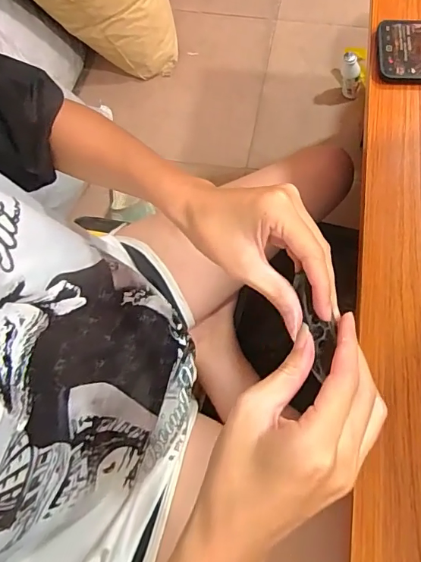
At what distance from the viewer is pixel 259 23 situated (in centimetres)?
115.3

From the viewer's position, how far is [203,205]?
0.282m

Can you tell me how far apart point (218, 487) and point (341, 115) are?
101.7 cm

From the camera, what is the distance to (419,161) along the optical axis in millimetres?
374

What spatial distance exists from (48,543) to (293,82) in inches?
40.55

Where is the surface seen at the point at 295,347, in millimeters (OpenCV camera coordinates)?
(55, 34, 268)

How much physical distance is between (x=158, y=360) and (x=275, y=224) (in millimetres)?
286

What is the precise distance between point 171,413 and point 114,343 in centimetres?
13.1

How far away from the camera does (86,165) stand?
1.180 feet

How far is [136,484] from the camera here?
0.533m

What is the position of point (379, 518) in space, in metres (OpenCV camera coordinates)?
(0.130, 0.162, 0.348)

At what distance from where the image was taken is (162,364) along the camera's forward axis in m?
0.512

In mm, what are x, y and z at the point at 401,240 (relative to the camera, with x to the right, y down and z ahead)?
(179, -38, 368)

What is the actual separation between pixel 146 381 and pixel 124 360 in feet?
0.128

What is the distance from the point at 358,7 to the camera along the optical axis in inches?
41.52

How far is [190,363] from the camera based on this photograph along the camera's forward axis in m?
0.569

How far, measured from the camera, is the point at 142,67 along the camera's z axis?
113.7cm

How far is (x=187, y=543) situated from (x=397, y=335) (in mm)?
207
